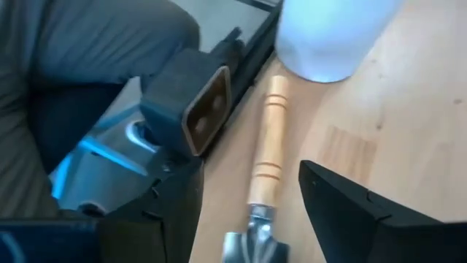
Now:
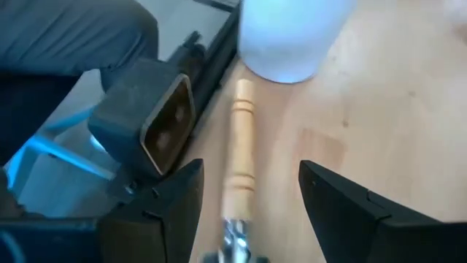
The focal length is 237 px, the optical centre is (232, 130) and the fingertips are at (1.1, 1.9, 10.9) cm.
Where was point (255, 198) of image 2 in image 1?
[281, 186]
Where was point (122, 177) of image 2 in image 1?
[161, 157]
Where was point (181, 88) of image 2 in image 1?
[219, 80]
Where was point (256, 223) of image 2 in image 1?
[280, 210]
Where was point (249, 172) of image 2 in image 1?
[276, 162]
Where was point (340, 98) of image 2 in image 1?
[376, 100]
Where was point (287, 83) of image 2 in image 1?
[321, 82]
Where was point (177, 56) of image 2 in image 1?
[218, 50]
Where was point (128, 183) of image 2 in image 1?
[165, 162]
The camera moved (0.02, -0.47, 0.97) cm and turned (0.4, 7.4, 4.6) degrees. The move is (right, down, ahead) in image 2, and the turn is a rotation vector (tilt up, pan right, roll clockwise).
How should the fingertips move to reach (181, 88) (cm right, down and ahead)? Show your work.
Match in image 1: (219, 80)
Lens distortion: small
With the camera's turn undone = (219, 80) rotated by (-0.4, -7.4, -4.6) degrees = (184, 83)
Disparity in y = 83 - 88 = -5 px, too small to triangulate
Estimated depth ≈ 11.4 cm
Right of the camera = (x - centre x) · depth / focal length = (181 - 232) · 11.4 / 237 = -2.5 cm
Down from the camera = (y - centre y) · depth / focal length = (88 - 130) · 11.4 / 237 = -2.0 cm
Offset = (right, down, depth) - fingertips = (-2.5, -2.0, 11.4) - (1.1, 1.9, 10.9) = (-3.6, -3.9, 0.5) cm
Would closing now pinch that exact spot? no
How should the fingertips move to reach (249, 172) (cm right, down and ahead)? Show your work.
Match in image 1: (276, 162)
Lens distortion: small
With the camera's turn undone = (276, 162) rotated by (-0.4, -7.4, -4.6) degrees = (247, 161)
Disparity in y = 161 - 172 = -11 px
Pixels from centre = 161 - 130 = 31 px
Depth = (focal length · move down - pixels from centre · move ahead) / disparity = (237 · (-0.47) - 31 · 0.97) / (-11) = (-111.39 - 30.07) / (-11) = -141.46 / (-11) = 12.9 cm
Right of the camera = (x - centre x) · depth / focal length = (249 - 232) · 12.9 / 237 = 0.9 cm
Down from the camera = (y - centre y) · depth / focal length = (172 - 130) · 12.9 / 237 = 2.3 cm
Offset = (right, down, depth) - fingertips = (0.9, 2.3, 12.9) - (1.1, 1.9, 10.9) = (-0.2, 0.4, 2.0) cm
Would closing now pinch that exact spot? no
